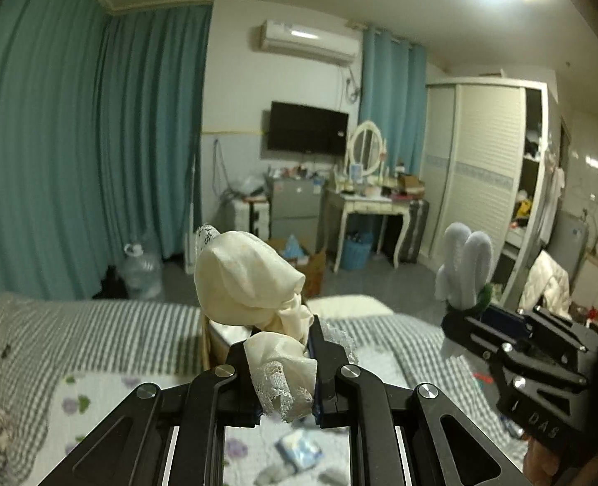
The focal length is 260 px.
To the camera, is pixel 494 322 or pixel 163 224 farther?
pixel 163 224

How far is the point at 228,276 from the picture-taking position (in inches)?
3.20

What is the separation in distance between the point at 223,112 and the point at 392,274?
6.956ft

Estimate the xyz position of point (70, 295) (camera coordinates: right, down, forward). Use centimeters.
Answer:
(-142.1, 30.2, 109.5)

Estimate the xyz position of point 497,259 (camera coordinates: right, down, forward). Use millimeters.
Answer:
(1752, 116, 1750)

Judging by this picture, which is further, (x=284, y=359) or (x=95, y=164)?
(x=95, y=164)

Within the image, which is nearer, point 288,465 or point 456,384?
point 288,465

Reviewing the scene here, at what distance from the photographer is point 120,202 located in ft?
5.935

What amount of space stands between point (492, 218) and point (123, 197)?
3.229 m

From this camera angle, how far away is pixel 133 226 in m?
1.925

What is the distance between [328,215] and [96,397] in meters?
2.254

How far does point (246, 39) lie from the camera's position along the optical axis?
165.4cm

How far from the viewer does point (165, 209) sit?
2.017m

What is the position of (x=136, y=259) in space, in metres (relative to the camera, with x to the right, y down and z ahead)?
(-1.048, 0.092, 1.416)

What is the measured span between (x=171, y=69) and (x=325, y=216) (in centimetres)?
196.0

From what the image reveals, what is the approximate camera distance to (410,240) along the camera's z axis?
247.8cm

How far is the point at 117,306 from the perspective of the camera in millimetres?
543

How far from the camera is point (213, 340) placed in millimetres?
422

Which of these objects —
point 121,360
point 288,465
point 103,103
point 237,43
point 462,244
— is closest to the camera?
point 462,244

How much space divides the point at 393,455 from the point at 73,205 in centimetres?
196.4

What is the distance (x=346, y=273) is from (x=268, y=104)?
5.394 feet

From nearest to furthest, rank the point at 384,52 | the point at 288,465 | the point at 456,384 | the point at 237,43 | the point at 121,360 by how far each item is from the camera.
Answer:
1. the point at 288,465
2. the point at 121,360
3. the point at 456,384
4. the point at 237,43
5. the point at 384,52

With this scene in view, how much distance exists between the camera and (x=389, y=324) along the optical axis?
0.635 meters
